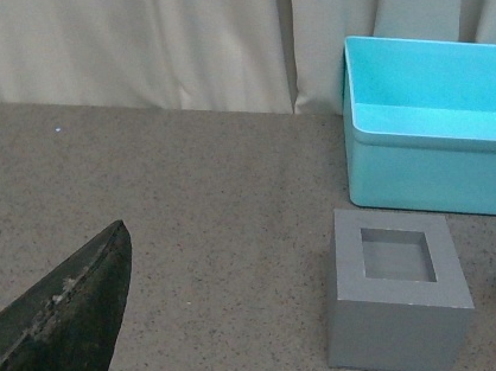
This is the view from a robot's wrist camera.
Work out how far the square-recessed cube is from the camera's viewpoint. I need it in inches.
12.3 inches.
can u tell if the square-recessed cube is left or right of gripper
Right.
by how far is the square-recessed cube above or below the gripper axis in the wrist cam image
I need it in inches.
Down: 7.1 inches.
